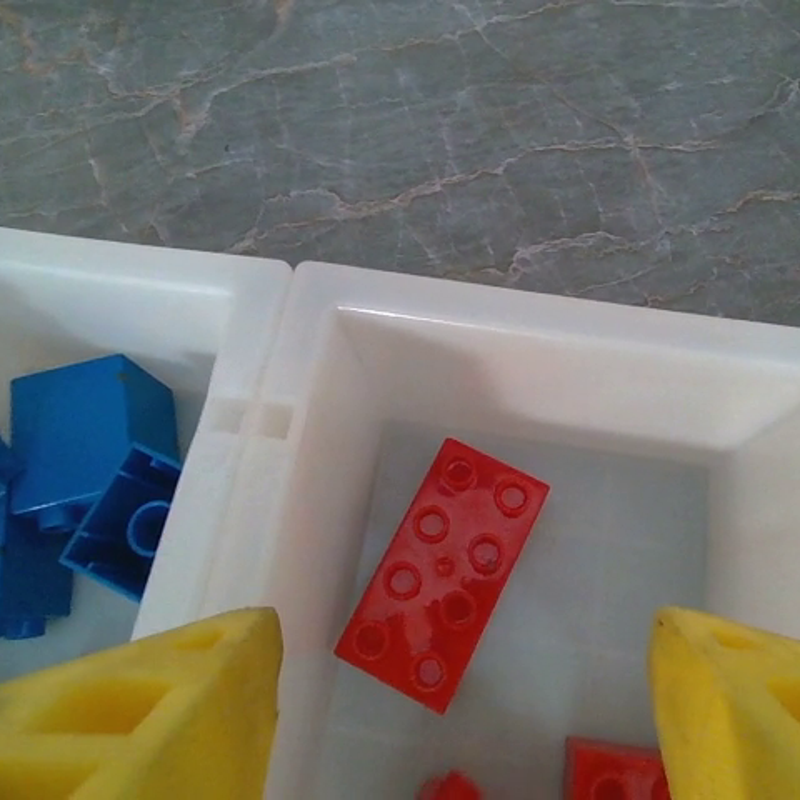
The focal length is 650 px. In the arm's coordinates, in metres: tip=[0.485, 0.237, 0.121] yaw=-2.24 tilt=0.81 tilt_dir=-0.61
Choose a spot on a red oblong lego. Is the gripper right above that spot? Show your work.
Red oblong lego: pixel (444, 572)
Going straight down, the gripper lands at: (484, 639)
Gap right in the image ≈ -0.010 m
Gap up in the image ≈ 0.016 m
Image right, in the arm's axes = (cos(yaw), sin(yaw)) = (cos(-2.24), sin(-2.24)) = (-0.620, -0.784)
Image up, in the arm's axes = (-sin(yaw), cos(yaw)) = (0.784, -0.620)
Move = gap right × image right + gap up × image up = -0.010 × (-0.620, -0.784) + 0.016 × (0.784, -0.620) = (0.019, -0.002) m
New position = tip + move = (0.485, 0.237) + (0.019, -0.002) = (0.504, 0.235) m
Length of the move = √(0.019² + (-0.002)²) = 0.019 m
Lined up (within 0.02 m)? 0.019 < 0.02, so yes
